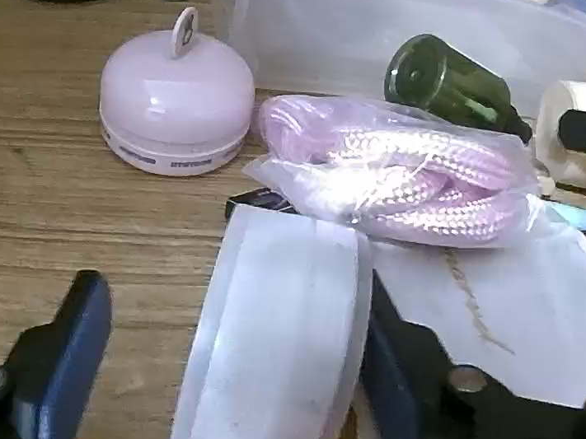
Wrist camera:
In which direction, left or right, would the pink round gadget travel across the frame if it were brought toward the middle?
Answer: Right.
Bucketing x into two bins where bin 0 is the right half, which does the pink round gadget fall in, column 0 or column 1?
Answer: Column 1.
